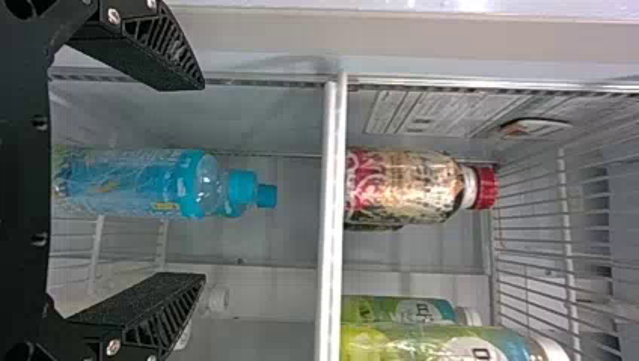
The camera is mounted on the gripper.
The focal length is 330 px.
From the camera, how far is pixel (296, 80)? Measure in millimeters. 279 millimeters
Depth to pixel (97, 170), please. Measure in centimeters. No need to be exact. 29 centimeters
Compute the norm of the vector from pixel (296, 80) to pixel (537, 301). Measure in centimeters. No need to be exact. 44 centimeters
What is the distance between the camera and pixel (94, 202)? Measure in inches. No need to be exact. 12 inches
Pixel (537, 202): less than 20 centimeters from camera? no
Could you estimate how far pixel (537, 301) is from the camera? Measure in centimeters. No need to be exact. 45 centimeters
